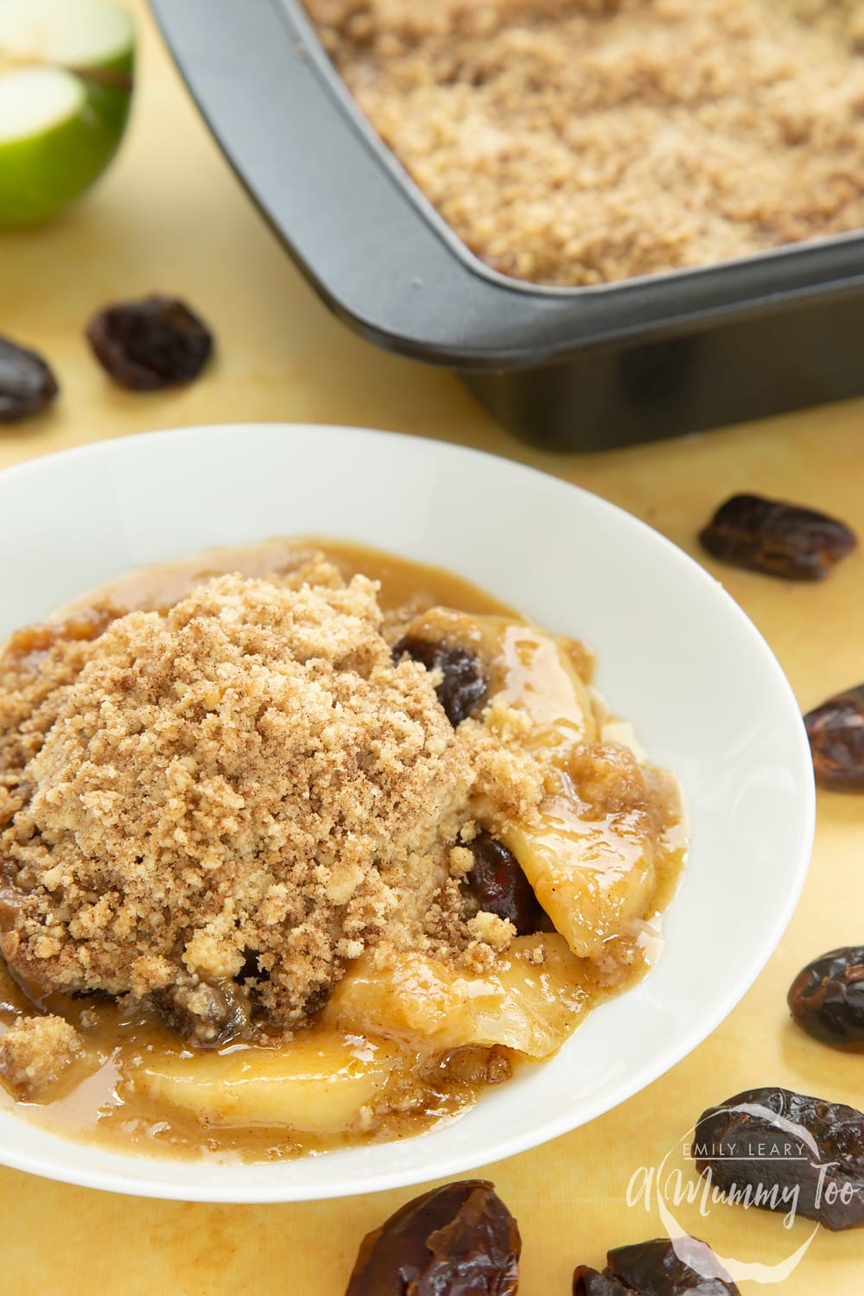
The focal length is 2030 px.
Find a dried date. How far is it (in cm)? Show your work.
Location: (149, 342)
Opposite edges: (87, 336), (212, 349)
Span in the image = √((212 − 87)² + (349 − 336)²) = 126 px
True span ≈ 3.5 cm
Depth = focal length × true span ÷ span in the image = 2030 × 3.5 ÷ 126 = 56.4 cm
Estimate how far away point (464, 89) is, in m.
0.56
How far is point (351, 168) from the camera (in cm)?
51.3
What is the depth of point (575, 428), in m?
0.53
